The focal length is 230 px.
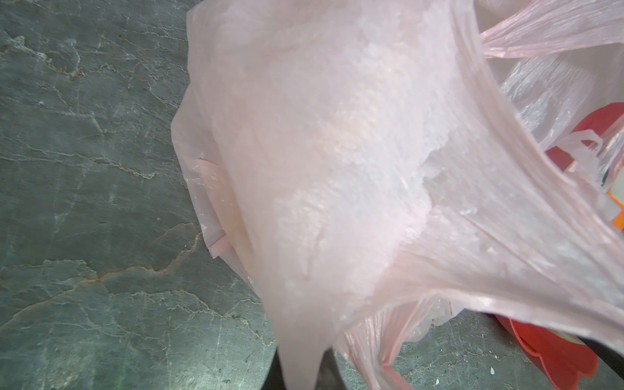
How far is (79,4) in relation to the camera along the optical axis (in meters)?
0.161

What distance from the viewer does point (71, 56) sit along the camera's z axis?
154 mm

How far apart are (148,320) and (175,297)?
0.018 metres

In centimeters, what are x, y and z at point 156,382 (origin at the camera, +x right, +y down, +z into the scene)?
(-9.7, 10.8, 14.6)

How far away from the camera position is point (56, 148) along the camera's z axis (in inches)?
5.59

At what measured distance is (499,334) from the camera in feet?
1.030

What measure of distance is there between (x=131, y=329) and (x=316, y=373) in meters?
0.141

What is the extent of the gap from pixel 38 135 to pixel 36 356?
11.9cm

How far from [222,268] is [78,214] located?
9.4cm

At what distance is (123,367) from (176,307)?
38mm

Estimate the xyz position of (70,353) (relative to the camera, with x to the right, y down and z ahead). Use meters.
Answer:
(-0.136, 0.083, 0.130)

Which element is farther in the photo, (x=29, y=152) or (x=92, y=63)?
(x=92, y=63)

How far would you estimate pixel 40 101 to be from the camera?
0.142 m

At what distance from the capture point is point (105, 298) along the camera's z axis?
141 millimetres

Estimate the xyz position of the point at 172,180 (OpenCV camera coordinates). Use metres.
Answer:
(-0.103, -0.010, 0.170)

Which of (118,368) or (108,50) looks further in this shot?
(108,50)

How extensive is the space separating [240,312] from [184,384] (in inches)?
1.95

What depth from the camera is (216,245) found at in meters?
0.175

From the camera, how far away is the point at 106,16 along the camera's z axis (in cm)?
16.8

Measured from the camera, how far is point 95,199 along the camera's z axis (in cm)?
14.7
